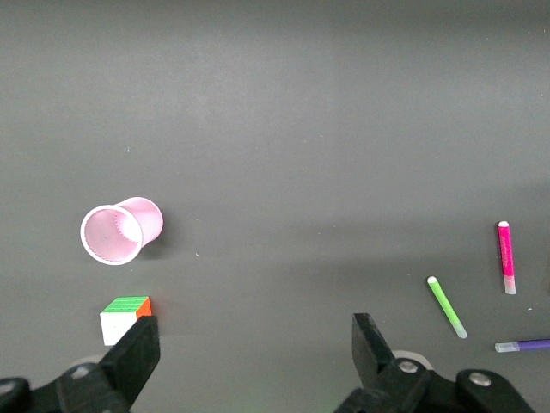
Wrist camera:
pixel of the puzzle cube:
(124, 314)
the point at (490, 58) depth from viewpoint (millimeters):
511
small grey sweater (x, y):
Not in this picture
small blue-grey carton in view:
False
